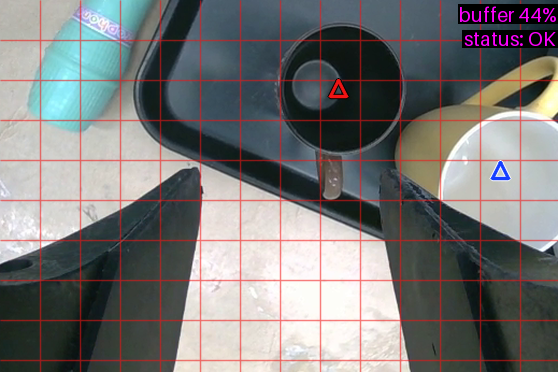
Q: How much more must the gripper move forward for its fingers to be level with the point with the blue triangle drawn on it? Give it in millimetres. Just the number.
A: 102
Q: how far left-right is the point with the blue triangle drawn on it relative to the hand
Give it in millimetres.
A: right 136
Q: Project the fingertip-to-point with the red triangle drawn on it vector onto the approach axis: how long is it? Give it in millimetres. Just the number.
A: 154
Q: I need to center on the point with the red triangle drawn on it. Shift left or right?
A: right
